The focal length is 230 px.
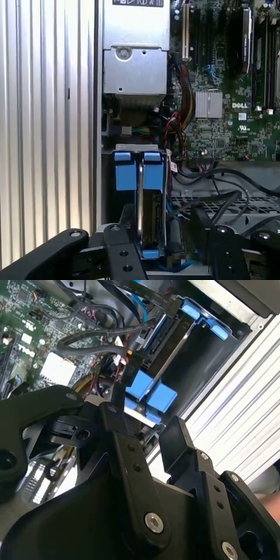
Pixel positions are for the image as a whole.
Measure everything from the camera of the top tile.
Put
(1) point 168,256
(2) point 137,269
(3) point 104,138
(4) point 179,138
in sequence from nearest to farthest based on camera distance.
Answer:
(2) point 137,269
(1) point 168,256
(3) point 104,138
(4) point 179,138

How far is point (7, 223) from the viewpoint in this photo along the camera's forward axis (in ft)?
1.273

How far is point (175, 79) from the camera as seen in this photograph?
373mm

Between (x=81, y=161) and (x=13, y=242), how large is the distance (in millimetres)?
179

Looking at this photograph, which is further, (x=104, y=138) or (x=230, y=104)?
(x=230, y=104)

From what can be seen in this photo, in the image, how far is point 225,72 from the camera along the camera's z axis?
37.7 centimetres

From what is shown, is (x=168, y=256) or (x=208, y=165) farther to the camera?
(x=208, y=165)

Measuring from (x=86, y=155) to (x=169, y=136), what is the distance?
0.485ft

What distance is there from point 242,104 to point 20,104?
369 millimetres

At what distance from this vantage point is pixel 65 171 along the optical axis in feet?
1.286

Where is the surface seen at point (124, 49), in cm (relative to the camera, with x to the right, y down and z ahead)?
(-1.5, -8.9, 22.8)

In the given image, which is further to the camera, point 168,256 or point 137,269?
point 168,256

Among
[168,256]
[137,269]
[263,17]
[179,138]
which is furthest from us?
[263,17]

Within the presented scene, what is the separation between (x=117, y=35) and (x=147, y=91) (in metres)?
0.062

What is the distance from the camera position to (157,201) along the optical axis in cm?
24.7

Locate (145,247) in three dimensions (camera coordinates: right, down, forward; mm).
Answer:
(6, 116, 246)

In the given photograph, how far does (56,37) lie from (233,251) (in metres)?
0.410

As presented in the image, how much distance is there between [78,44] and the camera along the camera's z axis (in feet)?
1.286

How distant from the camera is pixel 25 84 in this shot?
387 mm

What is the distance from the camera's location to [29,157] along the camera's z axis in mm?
388

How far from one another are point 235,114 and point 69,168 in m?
0.293

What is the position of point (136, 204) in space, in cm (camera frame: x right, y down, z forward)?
(-0.3, 7.0, 25.2)

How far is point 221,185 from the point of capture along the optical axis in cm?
39.5
